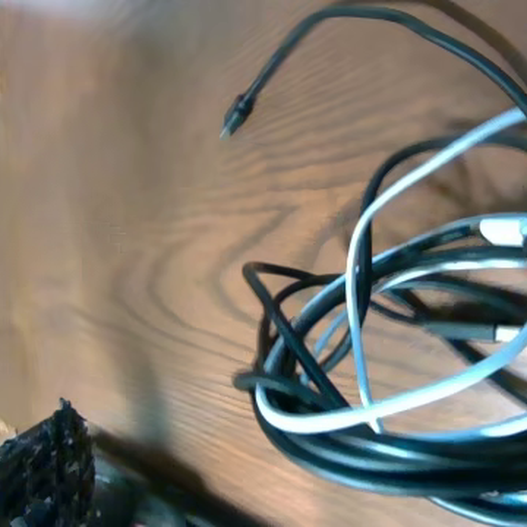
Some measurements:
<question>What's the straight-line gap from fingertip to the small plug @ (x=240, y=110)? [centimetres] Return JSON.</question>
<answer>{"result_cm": 23.4}</answer>
